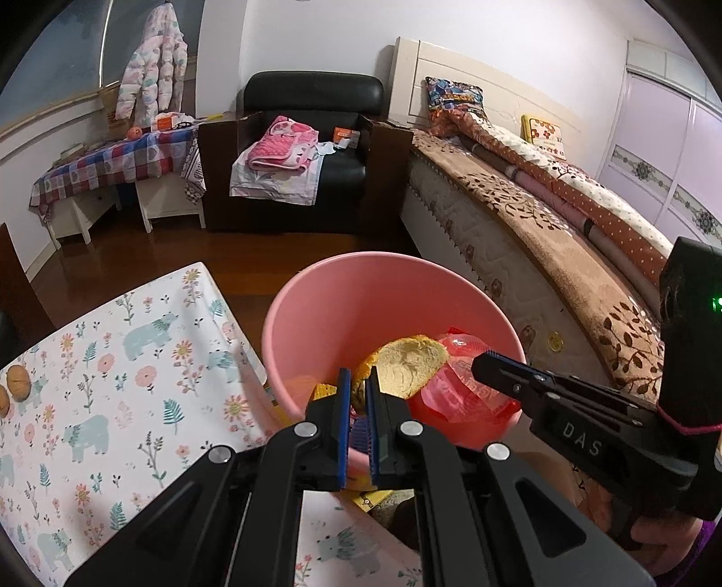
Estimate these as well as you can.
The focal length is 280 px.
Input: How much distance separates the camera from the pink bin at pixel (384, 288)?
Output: Judging by eye, the pink bin at pixel (384, 288) is 0.311 metres from the camera.
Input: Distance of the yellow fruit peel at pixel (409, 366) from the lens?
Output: The yellow fruit peel at pixel (409, 366) has a depth from the camera of 0.138 metres.
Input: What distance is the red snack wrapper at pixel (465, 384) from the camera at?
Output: Measured from the camera, the red snack wrapper at pixel (465, 384) is 0.172 metres away.
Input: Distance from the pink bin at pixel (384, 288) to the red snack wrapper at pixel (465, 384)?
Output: A straight line from the red snack wrapper at pixel (465, 384) to the pink bin at pixel (384, 288) would be 0.162 metres long.
